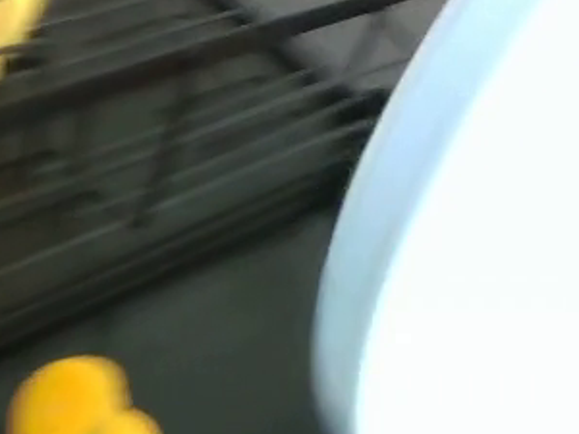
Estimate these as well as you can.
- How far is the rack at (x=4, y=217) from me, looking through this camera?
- 0.520m or so.
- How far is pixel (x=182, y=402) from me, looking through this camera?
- 0.493m or so.
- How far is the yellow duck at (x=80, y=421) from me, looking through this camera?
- 0.424m or so.
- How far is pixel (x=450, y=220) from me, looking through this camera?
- 0.257m or so.
